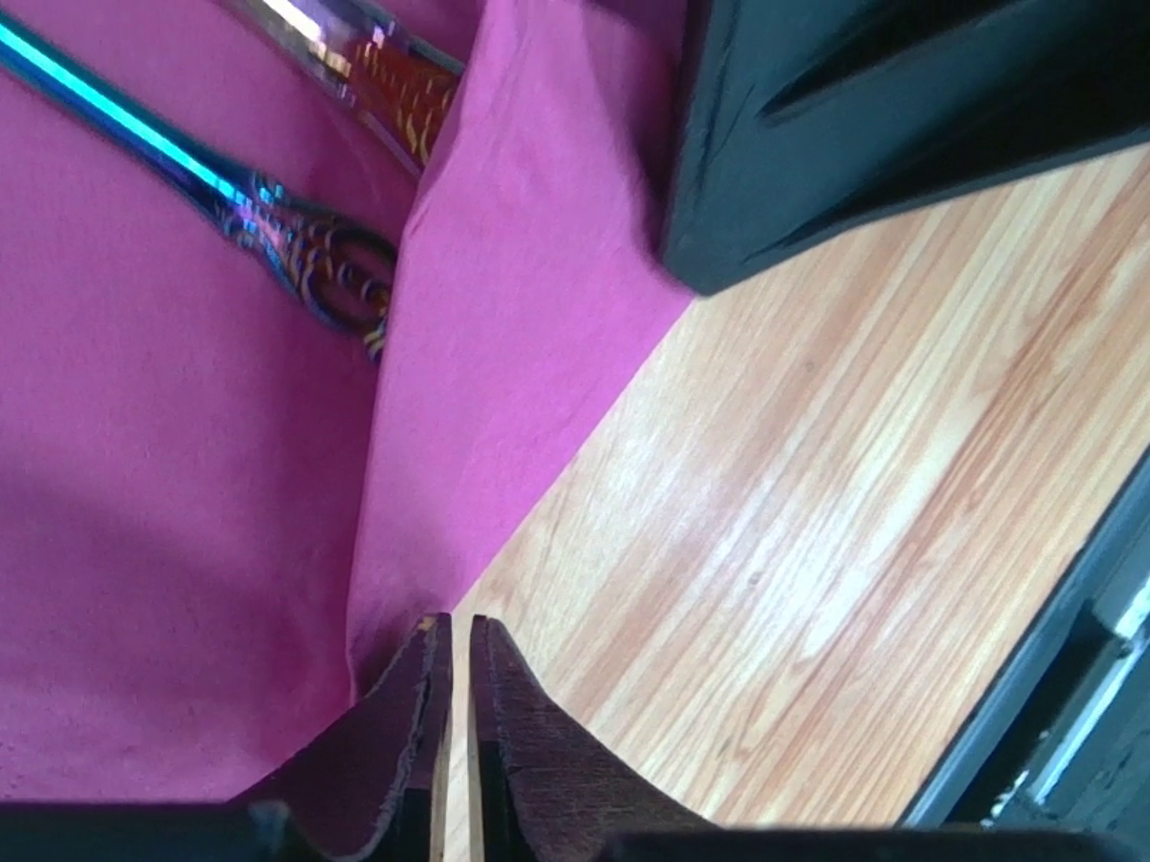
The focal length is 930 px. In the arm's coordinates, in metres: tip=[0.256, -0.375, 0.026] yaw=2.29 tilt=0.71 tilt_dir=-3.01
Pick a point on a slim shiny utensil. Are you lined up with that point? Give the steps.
Slim shiny utensil: pixel (328, 258)
Where the gripper would land if it went straight down: (426, 609)
Offset right in the image: about -0.016 m
Offset up in the image: about 0.059 m
Image right, in the arm's axes = (cos(yaw), sin(yaw)) = (cos(2.29), sin(2.29)) = (-0.659, 0.752)
Image up, in the arm's axes = (-sin(yaw), cos(yaw)) = (-0.752, -0.659)
Move = offset right * image right + offset up * image up = -0.016 * (-0.659, 0.752) + 0.059 * (-0.752, -0.659) = (-0.034, -0.051) m
New position = tip + move = (0.256, -0.375) + (-0.034, -0.051) = (0.222, -0.426) m
Length of the move = sqrt((-0.034)^2 + (-0.051)^2) = 0.061 m
Lined up (within 0.02 m)? 0.061 >= 0.02, so no
